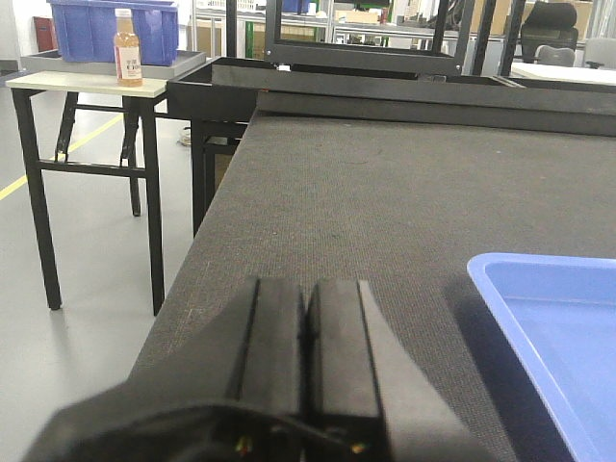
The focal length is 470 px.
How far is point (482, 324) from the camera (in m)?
0.351
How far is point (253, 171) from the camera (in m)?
0.643
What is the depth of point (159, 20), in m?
1.275
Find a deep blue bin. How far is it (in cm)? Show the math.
Position in the image: (107, 29)
Opposite edges: (56, 33), (178, 33)
Apparent span = 178 - 56 = 122 px
Actual span ≈ 33.0 cm
Depth = focal length · actual span / apparent span = 470 · 33.0 / 122 = 127.1 cm
